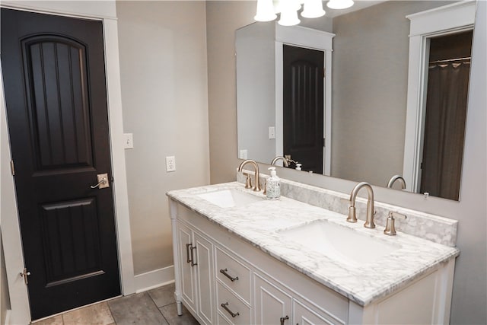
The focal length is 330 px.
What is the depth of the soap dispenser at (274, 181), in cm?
198.1
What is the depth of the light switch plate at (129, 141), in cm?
249.5
